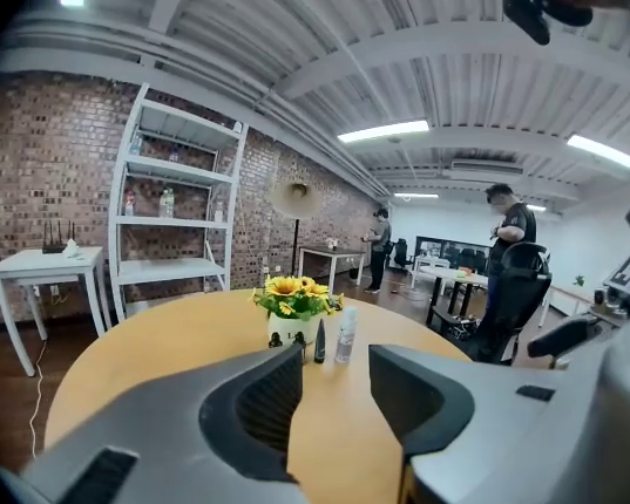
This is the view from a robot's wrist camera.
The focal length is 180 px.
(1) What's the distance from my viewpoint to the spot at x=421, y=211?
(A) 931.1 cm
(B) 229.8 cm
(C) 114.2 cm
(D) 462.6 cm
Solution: (D)
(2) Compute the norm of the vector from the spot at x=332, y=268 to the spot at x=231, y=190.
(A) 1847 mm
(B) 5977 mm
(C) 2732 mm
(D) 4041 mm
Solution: (A)
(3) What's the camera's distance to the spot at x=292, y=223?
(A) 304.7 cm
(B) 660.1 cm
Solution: (A)
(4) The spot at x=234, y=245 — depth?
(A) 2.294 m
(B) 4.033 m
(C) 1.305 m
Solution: (A)
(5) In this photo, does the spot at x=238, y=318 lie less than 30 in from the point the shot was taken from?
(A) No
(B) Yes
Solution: (B)
